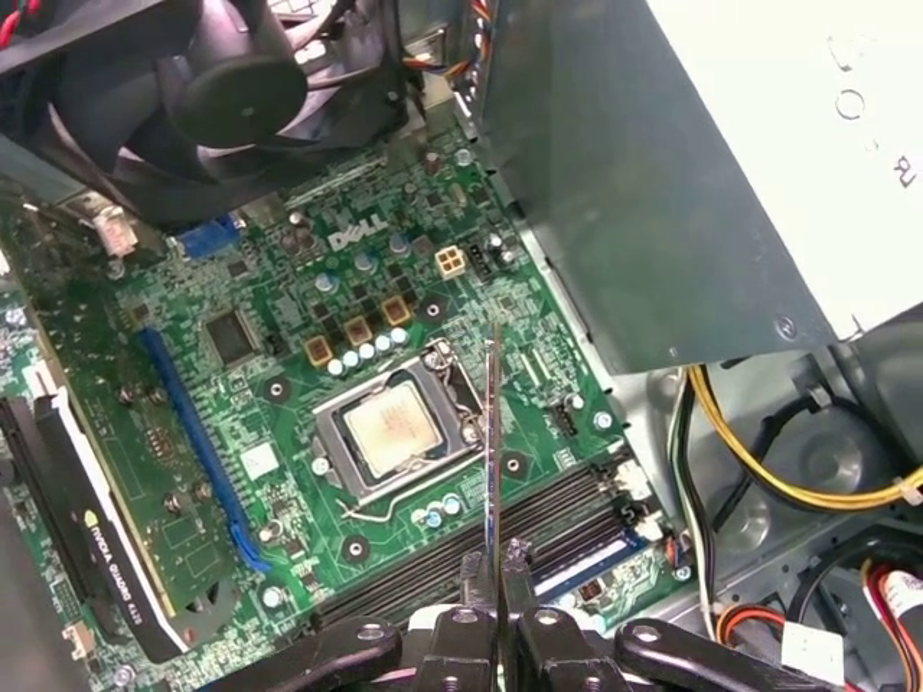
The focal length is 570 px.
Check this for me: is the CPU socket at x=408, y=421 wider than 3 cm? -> Yes
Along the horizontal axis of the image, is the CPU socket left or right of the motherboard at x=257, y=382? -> Right
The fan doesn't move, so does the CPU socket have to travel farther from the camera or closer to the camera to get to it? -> Closer
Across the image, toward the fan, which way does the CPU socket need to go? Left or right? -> Left
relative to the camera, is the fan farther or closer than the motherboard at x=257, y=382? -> Closer
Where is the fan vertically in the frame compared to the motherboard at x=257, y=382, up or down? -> Up
